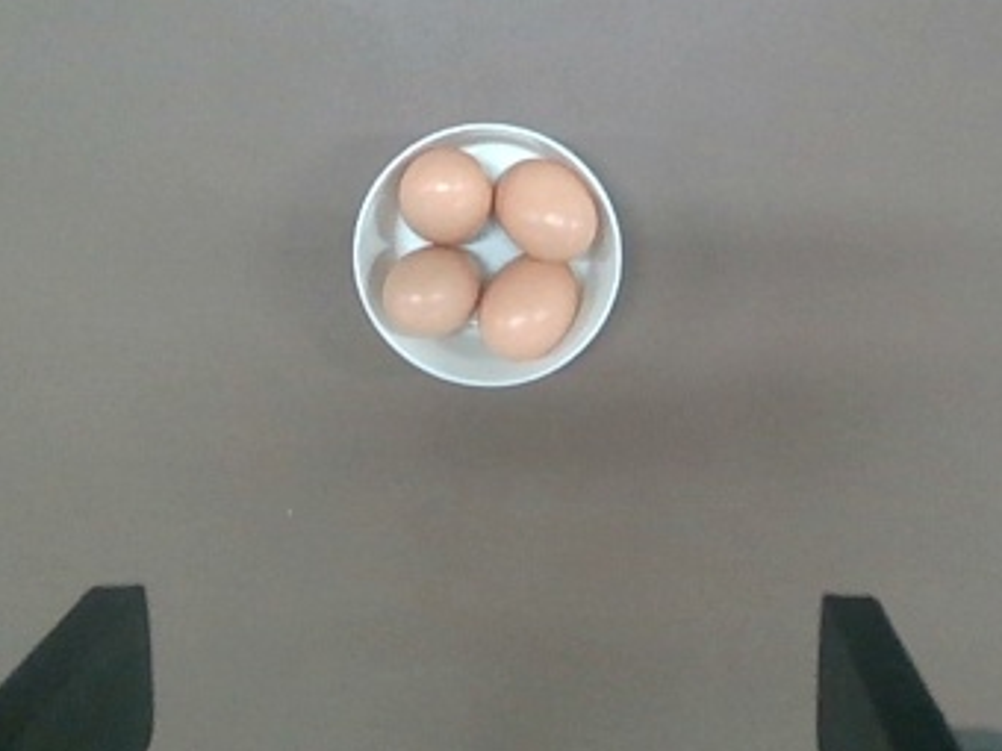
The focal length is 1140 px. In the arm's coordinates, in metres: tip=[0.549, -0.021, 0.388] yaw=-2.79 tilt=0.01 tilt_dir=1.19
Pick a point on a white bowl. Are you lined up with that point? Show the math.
White bowl: at (372, 269)
Spot straight below the gripper: (541, 249)
Offset right in the image ≈ -0.078 m
Offset up in the image ≈ -0.011 m
Image right, in the arm's axes = (cos(yaw), sin(yaw)) = (cos(-2.79), sin(-2.79)) = (-0.939, -0.344)
Image up, in the arm's axes = (-sin(yaw), cos(yaw)) = (0.344, -0.939)
Move = offset right × image right + offset up × image up = -0.078 × (-0.939, -0.344) + (-0.011) × (0.344, -0.939) = (0.069, 0.037) m
Target = tip + move = (0.549, -0.021) + (0.069, 0.037) = (0.618, 0.016) m
Length of the move = √(0.069² + 0.037²) = 0.078 m
Lined up (within 0.02 m)? 0.078 ≥ 0.02, so no
